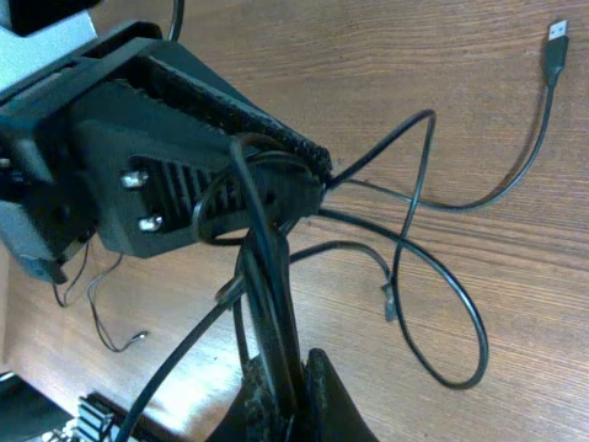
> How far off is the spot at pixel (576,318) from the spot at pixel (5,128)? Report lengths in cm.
Best guess: 35.8 cm.
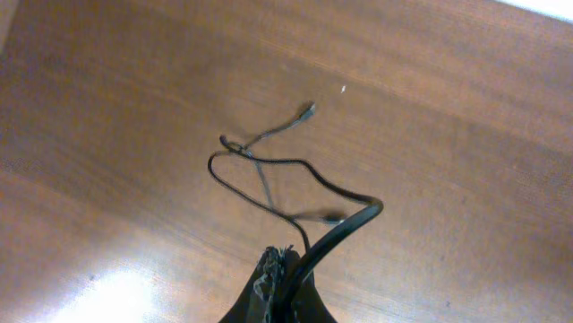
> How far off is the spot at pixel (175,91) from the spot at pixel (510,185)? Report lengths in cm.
Best guess: 44.0 cm.
